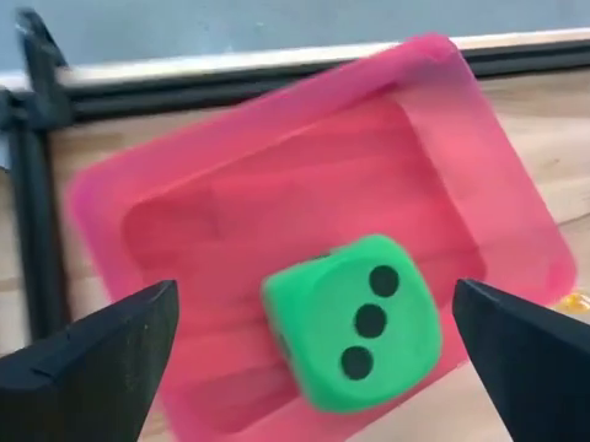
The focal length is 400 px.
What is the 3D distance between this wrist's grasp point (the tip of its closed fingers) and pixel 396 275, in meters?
0.109

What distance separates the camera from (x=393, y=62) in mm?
267

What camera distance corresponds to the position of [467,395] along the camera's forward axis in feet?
0.959

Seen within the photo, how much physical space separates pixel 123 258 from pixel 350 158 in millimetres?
177

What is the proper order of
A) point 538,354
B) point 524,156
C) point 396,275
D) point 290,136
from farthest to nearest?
point 524,156, point 290,136, point 396,275, point 538,354

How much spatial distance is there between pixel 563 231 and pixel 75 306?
37.6 centimetres

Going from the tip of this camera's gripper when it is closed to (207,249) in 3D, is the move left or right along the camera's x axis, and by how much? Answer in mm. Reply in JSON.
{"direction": "left", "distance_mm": 67}

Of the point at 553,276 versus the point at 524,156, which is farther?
the point at 524,156

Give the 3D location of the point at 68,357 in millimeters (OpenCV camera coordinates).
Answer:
(-36, 22, 62)

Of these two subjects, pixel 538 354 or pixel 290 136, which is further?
pixel 290 136

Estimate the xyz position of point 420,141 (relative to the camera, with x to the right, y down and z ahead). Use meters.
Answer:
(0.100, -0.063, 0.319)

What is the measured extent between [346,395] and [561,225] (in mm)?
255

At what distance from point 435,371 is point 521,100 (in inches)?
10.20

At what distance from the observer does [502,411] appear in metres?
0.089

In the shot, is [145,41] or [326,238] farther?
[145,41]

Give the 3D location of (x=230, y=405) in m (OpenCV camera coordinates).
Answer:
(-0.042, 0.121, 0.257)

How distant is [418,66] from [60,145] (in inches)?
9.89

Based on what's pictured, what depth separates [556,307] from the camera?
321 mm

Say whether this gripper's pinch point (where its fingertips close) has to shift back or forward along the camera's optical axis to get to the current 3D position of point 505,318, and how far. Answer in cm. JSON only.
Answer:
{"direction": "back", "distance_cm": 2.3}

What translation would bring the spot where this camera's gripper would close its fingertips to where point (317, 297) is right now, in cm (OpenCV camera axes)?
(0.4, 1.8, 8.9)

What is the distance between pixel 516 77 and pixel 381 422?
12.10 inches

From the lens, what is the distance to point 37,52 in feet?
0.768

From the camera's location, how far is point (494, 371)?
9.1 cm

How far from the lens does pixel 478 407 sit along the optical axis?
293 millimetres

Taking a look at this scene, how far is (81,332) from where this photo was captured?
0.236ft

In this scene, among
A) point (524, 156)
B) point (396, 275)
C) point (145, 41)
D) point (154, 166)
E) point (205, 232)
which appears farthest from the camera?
point (145, 41)

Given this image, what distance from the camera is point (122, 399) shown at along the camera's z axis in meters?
0.076
